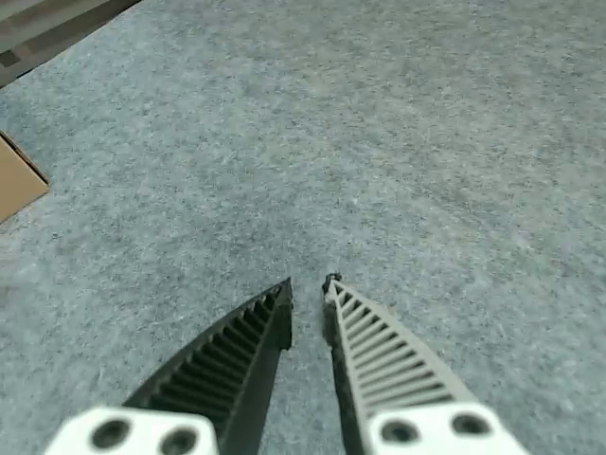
For this image, is the spot at pixel (392, 185) less than 0.45 m away from the camera? Answer yes or no.
Answer:
Yes
The spot at pixel (133, 81) or the spot at pixel (504, 85): which one is nearer the camera? Answer in a sentence.
Answer:
Of the spot at pixel (504, 85) and the spot at pixel (133, 81), the one nearer the lens is the spot at pixel (504, 85).
How far back from the lens is the spot at pixel (120, 232)? Answer in a sentence.
Answer:
The spot at pixel (120, 232) has a depth from the camera of 0.242 m.
Is the distance from the camera to the spot at pixel (53, 98) greater than the distance to the spot at pixel (323, 128)? Answer yes or no.
Answer:
Yes
Measure how far the spot at pixel (133, 81) and the spot at pixel (120, 232) are from each other. Answer in a sentence.
Answer:
The direct distance between the spot at pixel (133, 81) and the spot at pixel (120, 232) works out to 0.140 m.
